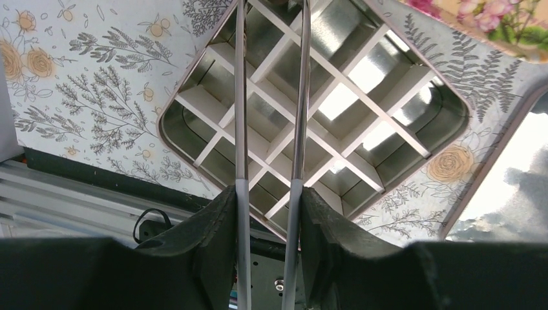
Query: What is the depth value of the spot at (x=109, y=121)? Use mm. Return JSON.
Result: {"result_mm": 300}
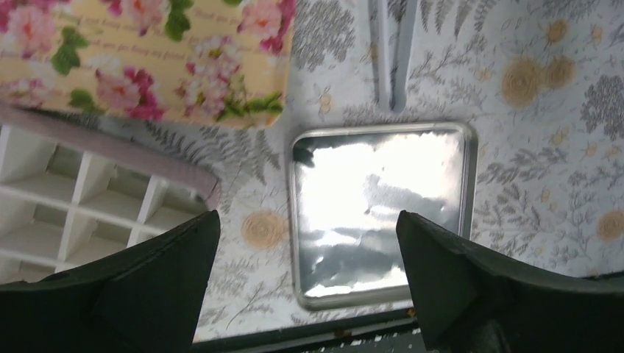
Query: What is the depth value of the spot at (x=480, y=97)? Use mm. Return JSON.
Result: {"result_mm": 307}
